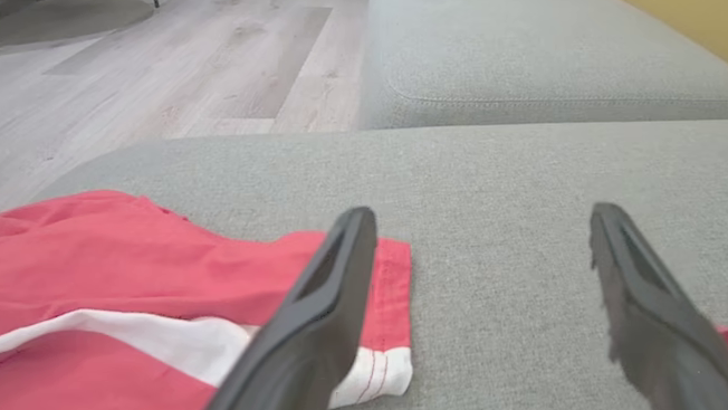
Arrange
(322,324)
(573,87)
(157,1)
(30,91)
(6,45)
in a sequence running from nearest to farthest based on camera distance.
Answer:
(322,324) → (573,87) → (30,91) → (6,45) → (157,1)

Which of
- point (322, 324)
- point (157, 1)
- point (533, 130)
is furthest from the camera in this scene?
point (157, 1)

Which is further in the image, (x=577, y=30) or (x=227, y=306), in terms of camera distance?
(x=577, y=30)

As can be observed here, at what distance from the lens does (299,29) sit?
84.81 inches

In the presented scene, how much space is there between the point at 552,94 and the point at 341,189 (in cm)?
37.3

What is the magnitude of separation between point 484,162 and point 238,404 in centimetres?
35.9

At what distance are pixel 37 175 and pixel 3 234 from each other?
3.363ft

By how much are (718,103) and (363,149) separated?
50.9 centimetres

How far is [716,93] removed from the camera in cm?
65.1

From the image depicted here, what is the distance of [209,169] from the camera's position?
0.448 metres

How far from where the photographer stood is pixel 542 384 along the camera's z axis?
24.7 cm

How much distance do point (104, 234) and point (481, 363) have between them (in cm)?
19.7

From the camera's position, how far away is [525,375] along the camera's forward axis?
0.824 feet

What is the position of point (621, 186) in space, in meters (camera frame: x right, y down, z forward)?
(0.183, -0.012, 0.370)

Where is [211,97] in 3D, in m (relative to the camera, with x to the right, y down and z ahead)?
(-0.412, -0.297, 1.586)

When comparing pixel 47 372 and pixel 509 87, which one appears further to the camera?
pixel 509 87

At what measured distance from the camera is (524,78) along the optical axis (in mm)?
665

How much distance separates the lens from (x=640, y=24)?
2.789ft

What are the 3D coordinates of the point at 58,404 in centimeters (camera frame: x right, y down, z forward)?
(-11.8, 7.8, 25.0)

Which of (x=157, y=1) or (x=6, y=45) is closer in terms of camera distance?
(x=6, y=45)

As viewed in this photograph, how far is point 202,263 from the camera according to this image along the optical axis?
29.2 cm

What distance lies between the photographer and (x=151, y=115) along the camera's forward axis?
149.0 centimetres

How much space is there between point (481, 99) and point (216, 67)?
133.3 centimetres
